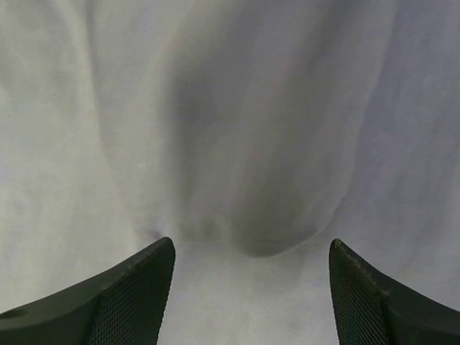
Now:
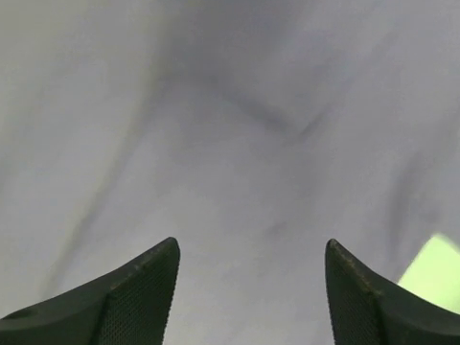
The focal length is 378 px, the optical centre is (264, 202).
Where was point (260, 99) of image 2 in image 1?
[322, 238]
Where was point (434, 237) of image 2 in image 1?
out of view
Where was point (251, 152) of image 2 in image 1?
[323, 307]
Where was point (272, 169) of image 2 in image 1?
hidden
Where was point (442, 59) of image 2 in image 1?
out of view
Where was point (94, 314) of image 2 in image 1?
on the gripper
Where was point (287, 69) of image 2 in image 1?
[354, 193]
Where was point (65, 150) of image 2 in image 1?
hidden
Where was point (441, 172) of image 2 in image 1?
out of view
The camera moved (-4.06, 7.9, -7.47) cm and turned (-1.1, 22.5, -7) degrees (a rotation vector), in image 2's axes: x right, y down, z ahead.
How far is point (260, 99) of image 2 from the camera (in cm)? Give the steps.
Same point in image 1: (322, 238)
Lens distortion: small
Without the rotation = (322, 238) rotated by (1.1, -22.5, 7) degrees = (167, 229)
Parallax in y = 229 - 99 = 130 px
Pixels from centre = 229 - 202 = 27 px
Depth = (focal length * move down - pixels from centre * move ahead) / parallax = (378 * 7.9 - 27 * (-7.47)) / 130 = (2986.2 - (-201.69)) / 130 = 3187.89 / 130 = 24.5 cm
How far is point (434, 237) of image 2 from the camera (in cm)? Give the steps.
Same point in image 1: out of view, so can't triangulate
Depth by eye ≈ 29.9 cm
